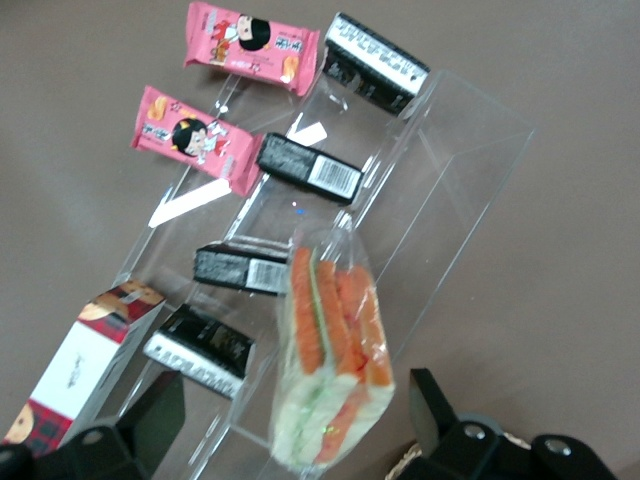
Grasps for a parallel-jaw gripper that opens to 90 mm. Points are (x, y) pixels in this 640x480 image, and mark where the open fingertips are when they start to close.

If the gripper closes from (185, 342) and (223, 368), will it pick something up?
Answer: No

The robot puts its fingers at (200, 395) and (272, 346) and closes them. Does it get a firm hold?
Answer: Yes

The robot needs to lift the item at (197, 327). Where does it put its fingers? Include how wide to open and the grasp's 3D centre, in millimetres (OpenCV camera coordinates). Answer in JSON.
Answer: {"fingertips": [[191, 376], [226, 321]], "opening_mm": 53, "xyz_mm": [-92, 86, 304]}

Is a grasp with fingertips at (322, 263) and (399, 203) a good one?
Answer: No

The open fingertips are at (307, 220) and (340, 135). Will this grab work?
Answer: Yes

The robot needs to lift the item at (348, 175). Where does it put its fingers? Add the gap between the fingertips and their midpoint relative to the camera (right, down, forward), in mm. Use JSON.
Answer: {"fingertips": [[298, 204], [324, 141]], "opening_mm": 52, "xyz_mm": [-10, -52, 297]}

